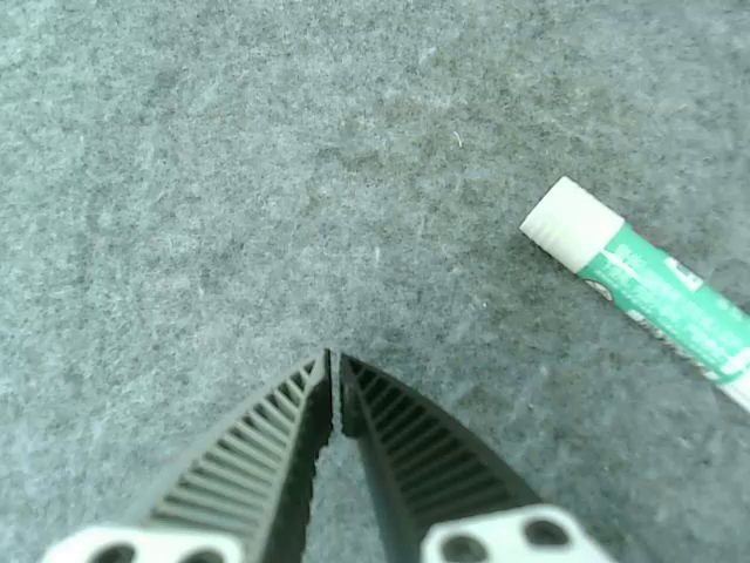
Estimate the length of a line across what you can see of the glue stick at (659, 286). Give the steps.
True span ≈ 1.9 cm
Opposite edges: (633, 320), (678, 262)
Apparent span = √((678 - 633)² + (320 - 262)²) = 73 px
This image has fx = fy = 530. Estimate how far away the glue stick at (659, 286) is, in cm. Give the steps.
Distance = focal length · true span / apparent span = 530 · 1.9 / 73 = 13.8 cm
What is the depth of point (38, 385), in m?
0.151
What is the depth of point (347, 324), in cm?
15.6
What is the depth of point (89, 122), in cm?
17.4
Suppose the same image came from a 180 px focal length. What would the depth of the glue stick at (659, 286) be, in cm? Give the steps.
Distance = focal length · true span / apparent span = 180 · 1.9 / 73 = 4.7 cm
